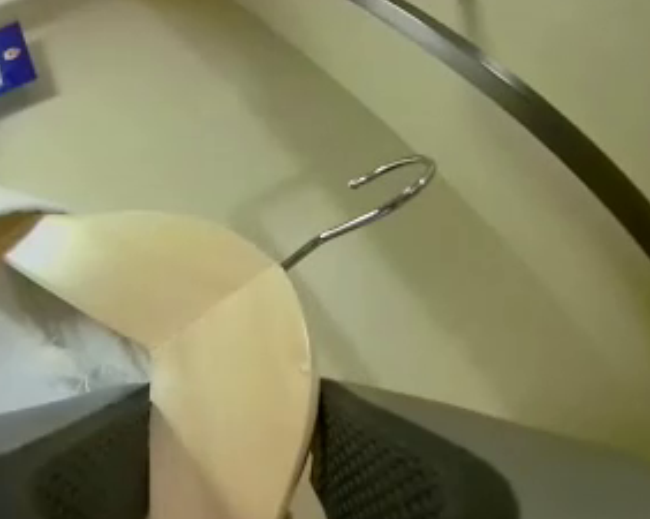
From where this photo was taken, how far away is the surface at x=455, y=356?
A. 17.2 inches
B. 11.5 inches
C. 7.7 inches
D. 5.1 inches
A
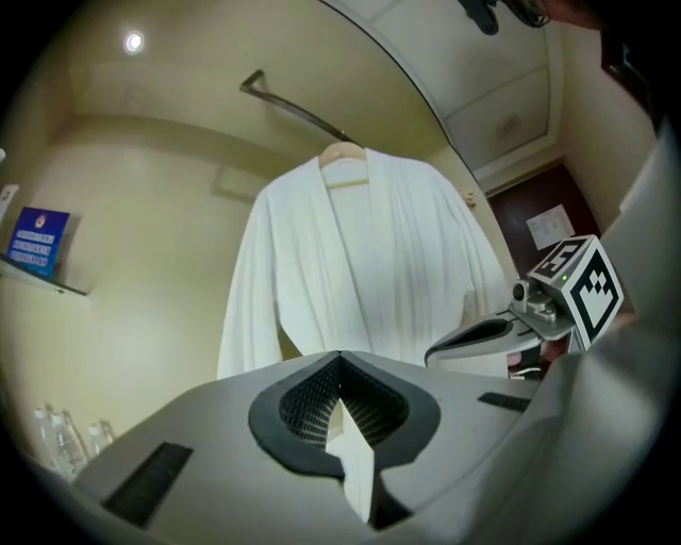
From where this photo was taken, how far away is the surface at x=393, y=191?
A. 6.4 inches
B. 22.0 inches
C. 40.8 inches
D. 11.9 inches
D
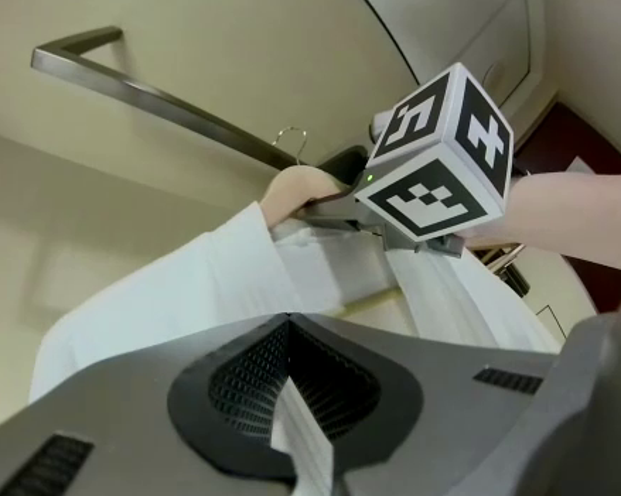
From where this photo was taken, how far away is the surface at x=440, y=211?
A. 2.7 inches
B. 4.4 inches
B
